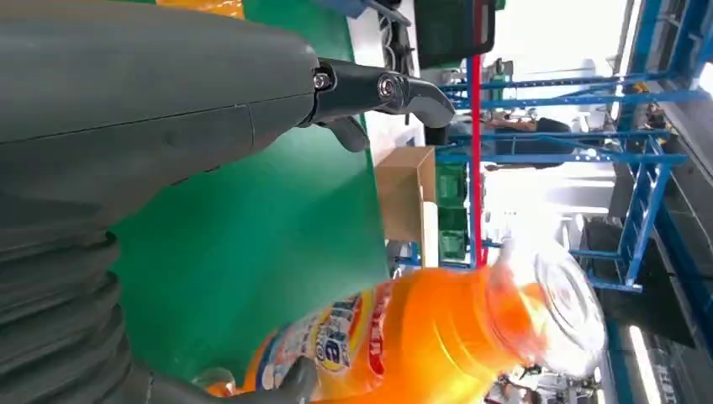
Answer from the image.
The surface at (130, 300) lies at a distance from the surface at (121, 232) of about 6.6 cm.
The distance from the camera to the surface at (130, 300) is 33.7 cm.
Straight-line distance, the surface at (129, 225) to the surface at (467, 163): 249.0 cm.
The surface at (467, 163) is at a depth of 259.9 cm.
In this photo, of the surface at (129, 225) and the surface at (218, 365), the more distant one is the surface at (218, 365).
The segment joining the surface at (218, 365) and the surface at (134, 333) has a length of 13.2 cm.
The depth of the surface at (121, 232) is 32.4 cm.
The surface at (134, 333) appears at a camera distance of 34.3 cm.
